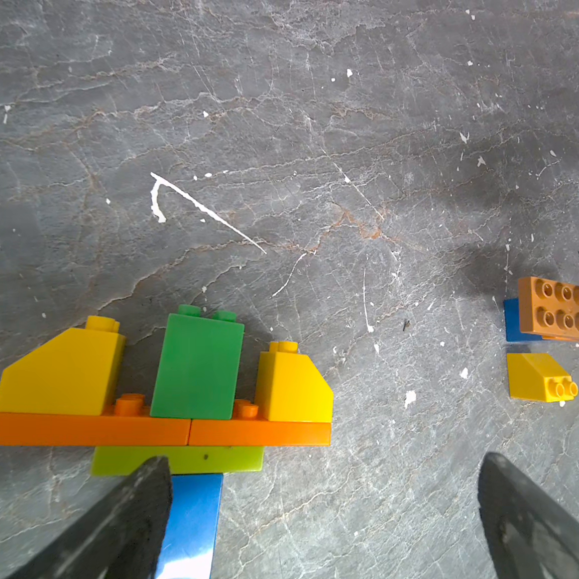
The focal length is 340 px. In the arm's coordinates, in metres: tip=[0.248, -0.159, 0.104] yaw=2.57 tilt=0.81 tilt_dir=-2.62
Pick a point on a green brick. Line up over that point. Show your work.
Green brick: at (196, 379)
Spot straight below the gripper: (266, 442)
Gap right in the picture ≈ -0.030 m
Gap up in the picture ≈ 0.025 m
Picture right, in the arm's axes = (cos(yaw), sin(yaw)) = (cos(2.57), sin(2.57)) = (-0.841, 0.541)
Picture up, in the arm's axes = (-sin(yaw), cos(yaw)) = (-0.541, -0.841)
Move = gap right · picture right + gap up · picture up = -0.030 · (-0.841, 0.541) + 0.025 · (-0.541, -0.841) = (0.012, -0.037) m
Target = tip + move = (0.248, -0.159) + (0.012, -0.037) = (0.260, -0.196) m
Distance to move = √(0.012² + (-0.037)²) = 0.039 m
Lined up before the move (within 0.02 m)? 0.039 ≥ 0.02, so no
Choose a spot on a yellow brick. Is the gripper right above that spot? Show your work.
Yellow brick: at (62, 379)
Spot straight below the gripper: (266, 442)
Gap right in the picture ≈ -0.075 m
Gap up in the picture ≈ 0.026 m
Picture right, in the arm's axes = (cos(yaw), sin(yaw)) = (cos(2.57), sin(2.57)) = (-0.841, 0.541)
Picture up, in the arm's axes = (-sin(yaw), cos(yaw)) = (-0.541, -0.841)
Move = gap right · picture right + gap up · picture up = -0.075 · (-0.841, 0.541) + 0.026 · (-0.541, -0.841) = (0.049, -0.062) m
Target = tip + move = (0.248, -0.159) + (0.049, -0.062) = (0.297, -0.221) m
Distance to move = √(0.049² + (-0.062)²) = 0.079 m
Lined up (within 0.02 m)? 0.079 ≥ 0.02, so no
